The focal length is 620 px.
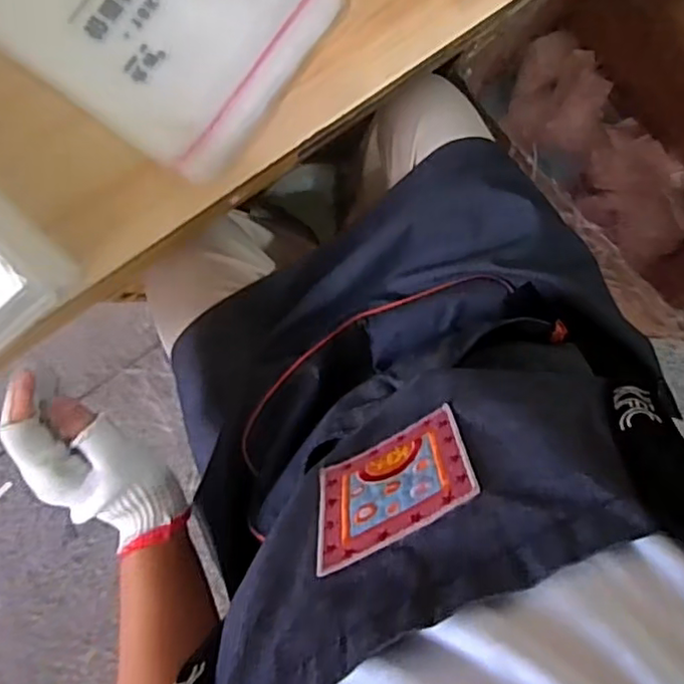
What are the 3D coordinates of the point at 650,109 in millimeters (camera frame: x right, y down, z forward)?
(628, -472, 1119)

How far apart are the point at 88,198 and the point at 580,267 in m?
0.43

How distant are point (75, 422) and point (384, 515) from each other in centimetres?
26.8

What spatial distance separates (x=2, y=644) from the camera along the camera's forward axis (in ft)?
4.54

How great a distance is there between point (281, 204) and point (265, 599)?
3.012 feet

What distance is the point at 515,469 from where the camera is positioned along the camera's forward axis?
11.03 inches

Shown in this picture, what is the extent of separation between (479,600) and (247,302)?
41.3 centimetres

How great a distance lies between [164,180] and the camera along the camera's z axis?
52.5 cm

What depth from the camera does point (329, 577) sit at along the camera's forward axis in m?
0.29

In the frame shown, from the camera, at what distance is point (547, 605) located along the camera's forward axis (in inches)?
8.72

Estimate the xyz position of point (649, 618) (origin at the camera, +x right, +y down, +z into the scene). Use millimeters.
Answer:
(99, 86, 199)

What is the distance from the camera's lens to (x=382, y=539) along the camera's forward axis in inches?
11.65

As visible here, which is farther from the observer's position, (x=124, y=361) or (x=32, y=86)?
(x=124, y=361)

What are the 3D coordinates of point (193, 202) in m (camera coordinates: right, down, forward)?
(-0.117, -0.120, 0.528)

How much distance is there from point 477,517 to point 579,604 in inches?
2.53

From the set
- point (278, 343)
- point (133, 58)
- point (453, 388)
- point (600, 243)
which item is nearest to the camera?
point (453, 388)

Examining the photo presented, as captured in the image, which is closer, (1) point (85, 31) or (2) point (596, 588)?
(2) point (596, 588)

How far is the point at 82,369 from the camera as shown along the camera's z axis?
1.36 metres

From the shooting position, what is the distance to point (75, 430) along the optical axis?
1.583 ft

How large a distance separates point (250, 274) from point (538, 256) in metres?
0.28

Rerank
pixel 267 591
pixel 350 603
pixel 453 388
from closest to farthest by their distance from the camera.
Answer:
1. pixel 350 603
2. pixel 267 591
3. pixel 453 388

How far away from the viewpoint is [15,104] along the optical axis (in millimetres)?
526

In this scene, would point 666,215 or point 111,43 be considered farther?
point 666,215
